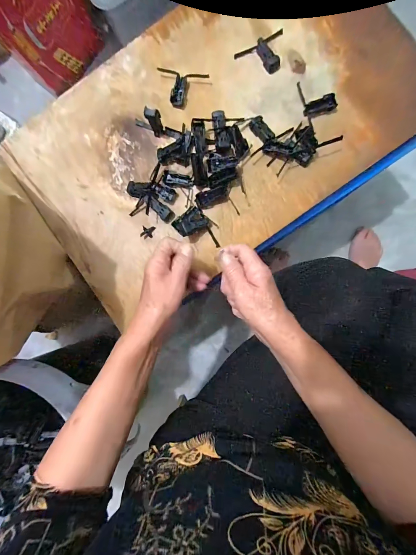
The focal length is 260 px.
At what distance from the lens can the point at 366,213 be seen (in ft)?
2.369

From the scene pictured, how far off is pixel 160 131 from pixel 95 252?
22.5 cm

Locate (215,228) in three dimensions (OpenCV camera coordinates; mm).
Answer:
(12, -80, 426)

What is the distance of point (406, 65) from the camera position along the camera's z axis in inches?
15.55

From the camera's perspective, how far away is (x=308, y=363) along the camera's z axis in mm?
269

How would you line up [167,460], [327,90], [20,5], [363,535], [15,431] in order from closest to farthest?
[363,535] < [167,460] < [327,90] < [15,431] < [20,5]

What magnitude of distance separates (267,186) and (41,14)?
2.204ft

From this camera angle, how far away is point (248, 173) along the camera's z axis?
0.420m

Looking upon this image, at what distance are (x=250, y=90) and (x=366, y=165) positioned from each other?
0.221 m

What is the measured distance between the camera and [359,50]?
40.1 cm

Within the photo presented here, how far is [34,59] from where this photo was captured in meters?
0.632

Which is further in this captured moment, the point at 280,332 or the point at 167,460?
the point at 167,460

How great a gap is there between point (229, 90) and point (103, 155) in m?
0.232

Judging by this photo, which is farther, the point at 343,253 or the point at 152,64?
the point at 343,253

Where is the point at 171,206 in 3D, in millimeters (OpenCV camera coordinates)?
(-61, -118, 433)

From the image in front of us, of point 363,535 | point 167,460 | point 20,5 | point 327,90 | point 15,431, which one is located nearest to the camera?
point 363,535

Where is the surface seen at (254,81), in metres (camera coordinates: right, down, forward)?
(0.074, -0.315, 0.420)

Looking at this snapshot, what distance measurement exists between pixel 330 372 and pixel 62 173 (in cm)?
49.5

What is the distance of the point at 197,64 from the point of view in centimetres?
42.3

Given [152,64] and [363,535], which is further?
[152,64]

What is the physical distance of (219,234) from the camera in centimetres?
42.8

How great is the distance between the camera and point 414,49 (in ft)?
1.290

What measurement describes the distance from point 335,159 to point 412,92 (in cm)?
14.5
